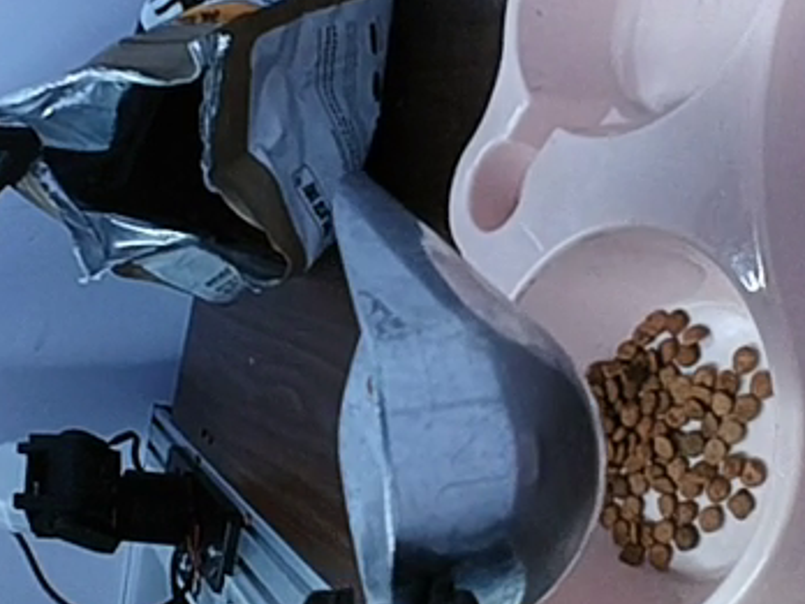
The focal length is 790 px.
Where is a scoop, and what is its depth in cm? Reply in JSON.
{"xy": [468, 433], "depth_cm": 9.5}
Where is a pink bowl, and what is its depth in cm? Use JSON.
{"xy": [678, 144], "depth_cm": 20.8}
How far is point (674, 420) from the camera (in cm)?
23.9
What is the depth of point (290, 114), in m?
0.379
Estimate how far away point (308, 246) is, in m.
0.369
